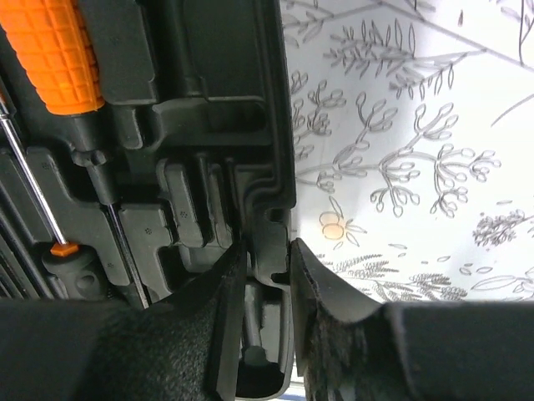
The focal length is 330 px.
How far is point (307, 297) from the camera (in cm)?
8.0
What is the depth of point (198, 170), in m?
0.131
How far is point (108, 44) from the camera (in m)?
0.106
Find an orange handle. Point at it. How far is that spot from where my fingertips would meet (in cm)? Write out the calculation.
Where the fingertips would meet: at (268, 245), depth ≈ 14.9 cm
Orange handle: at (45, 29), depth ≈ 10.2 cm
Ahead = object depth - fingertip depth = 10.2 - 14.9 = -4.7 cm
Right of the fingertips ≈ -7.0 cm
Down from the fingertips ≈ -7.4 cm
Distance = sqrt(ahead^2 + right^2 + down^2) = sqrt((-4.7)^2 + (-7.0)^2 + (-7.4)^2) = 11.2 cm
